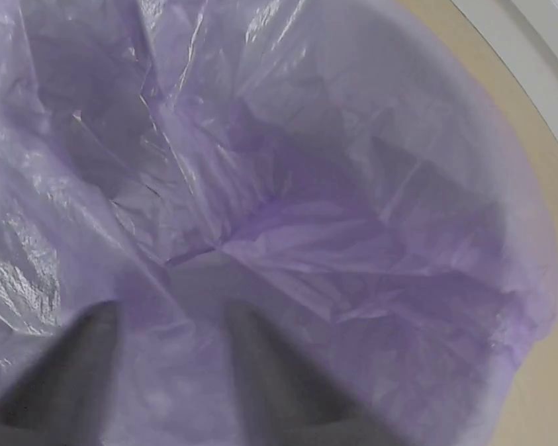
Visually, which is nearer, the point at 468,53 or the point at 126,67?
the point at 126,67

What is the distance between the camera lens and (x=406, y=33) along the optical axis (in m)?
0.122

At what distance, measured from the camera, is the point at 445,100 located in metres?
0.127

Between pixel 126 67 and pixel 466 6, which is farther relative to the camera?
pixel 466 6

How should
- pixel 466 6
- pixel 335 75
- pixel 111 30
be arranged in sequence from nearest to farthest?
pixel 111 30
pixel 335 75
pixel 466 6

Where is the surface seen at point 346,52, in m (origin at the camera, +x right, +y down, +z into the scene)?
(0.031, -0.068, 0.135)

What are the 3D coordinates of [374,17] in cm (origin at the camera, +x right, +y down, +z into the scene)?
(4.3, -7.7, 12.3)

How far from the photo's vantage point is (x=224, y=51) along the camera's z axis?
0.137m

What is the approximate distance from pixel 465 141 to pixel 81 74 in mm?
159

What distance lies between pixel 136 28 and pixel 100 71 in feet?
0.086

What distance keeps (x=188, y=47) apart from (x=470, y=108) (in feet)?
0.382

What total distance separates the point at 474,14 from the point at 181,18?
535mm

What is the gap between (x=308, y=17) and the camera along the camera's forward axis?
128 mm

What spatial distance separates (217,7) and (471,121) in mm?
110

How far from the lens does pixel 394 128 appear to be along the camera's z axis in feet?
0.478

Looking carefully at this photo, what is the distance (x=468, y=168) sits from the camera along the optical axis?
132mm

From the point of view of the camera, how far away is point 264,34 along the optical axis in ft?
0.439

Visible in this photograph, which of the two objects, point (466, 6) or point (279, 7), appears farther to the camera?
point (466, 6)

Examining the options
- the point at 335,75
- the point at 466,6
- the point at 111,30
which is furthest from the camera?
the point at 466,6

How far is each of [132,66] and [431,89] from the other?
0.416ft

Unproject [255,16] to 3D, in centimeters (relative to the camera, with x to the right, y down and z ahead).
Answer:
(-0.6, -8.5, 12.8)

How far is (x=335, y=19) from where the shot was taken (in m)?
0.128

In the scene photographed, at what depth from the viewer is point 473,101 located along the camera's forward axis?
122 millimetres
